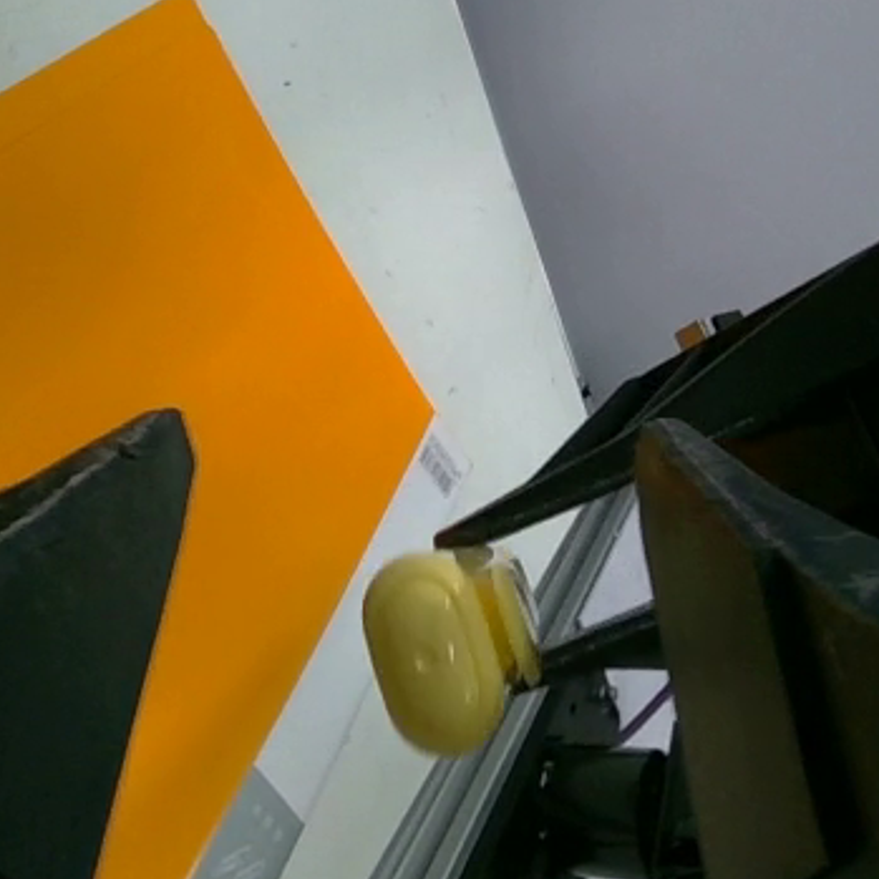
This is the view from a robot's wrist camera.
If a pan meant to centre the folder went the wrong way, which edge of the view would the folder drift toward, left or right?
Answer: left
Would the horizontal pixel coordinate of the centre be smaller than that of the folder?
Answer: no
